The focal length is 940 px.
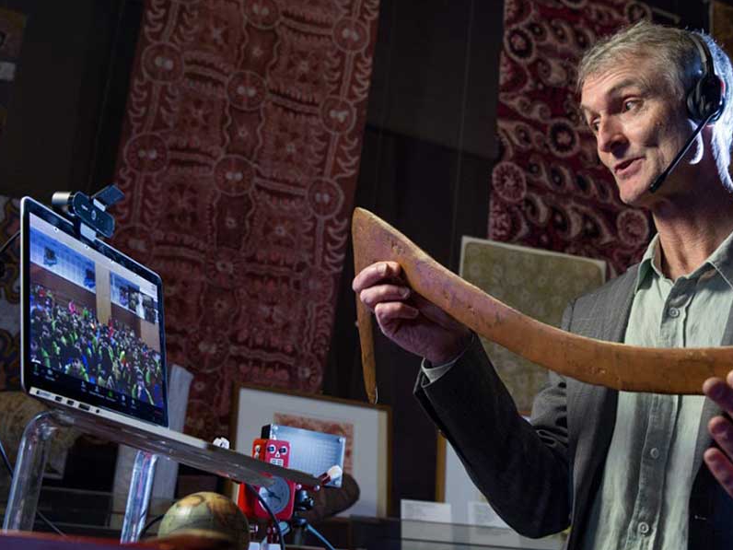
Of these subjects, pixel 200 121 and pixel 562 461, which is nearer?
pixel 562 461

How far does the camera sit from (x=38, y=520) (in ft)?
8.49

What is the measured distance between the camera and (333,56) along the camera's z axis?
485cm

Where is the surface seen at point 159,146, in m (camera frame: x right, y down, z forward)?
(-0.95, -0.59, 4.37)

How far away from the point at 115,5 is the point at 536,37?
91.8 inches

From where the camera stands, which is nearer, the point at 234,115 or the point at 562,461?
the point at 562,461

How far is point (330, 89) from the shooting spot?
4.81m

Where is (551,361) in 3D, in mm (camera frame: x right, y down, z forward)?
(216, 101, 1089)

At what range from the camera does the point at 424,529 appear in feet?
9.98

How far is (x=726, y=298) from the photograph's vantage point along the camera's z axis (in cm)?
147

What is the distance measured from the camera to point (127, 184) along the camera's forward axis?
4.27 metres

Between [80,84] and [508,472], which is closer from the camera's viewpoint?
[508,472]

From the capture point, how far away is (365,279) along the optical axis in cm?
127

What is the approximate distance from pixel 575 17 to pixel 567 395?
173 inches

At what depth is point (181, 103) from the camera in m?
4.46

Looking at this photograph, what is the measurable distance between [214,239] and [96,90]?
2.98 feet

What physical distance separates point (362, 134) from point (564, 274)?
1.30 metres

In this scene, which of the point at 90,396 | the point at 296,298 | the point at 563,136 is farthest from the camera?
the point at 563,136

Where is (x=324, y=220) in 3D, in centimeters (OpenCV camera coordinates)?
(-20, -27, 463)

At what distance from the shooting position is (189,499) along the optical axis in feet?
3.80

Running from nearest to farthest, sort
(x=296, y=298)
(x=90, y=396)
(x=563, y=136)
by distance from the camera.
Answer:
(x=90, y=396)
(x=296, y=298)
(x=563, y=136)

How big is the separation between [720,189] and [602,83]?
11.4 inches

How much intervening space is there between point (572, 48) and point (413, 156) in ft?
4.11
